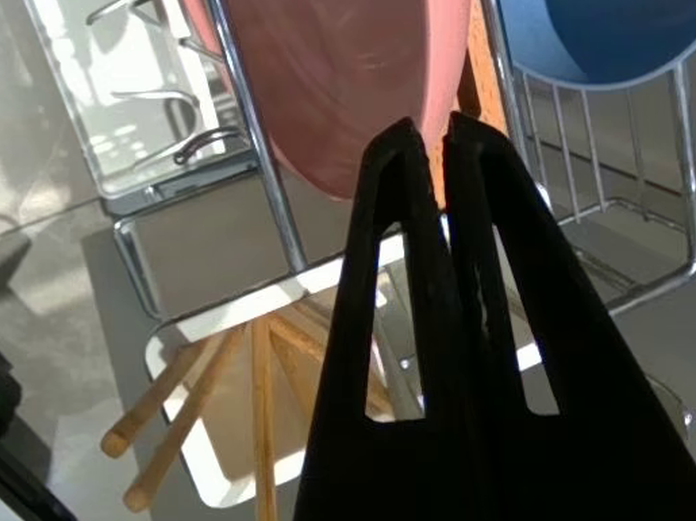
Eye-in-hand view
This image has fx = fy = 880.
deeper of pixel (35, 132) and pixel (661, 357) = pixel (35, 132)
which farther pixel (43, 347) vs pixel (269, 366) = pixel (43, 347)
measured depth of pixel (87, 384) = 0.912 m
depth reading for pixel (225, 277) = 0.373 m
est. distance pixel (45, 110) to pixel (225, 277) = 0.527 m
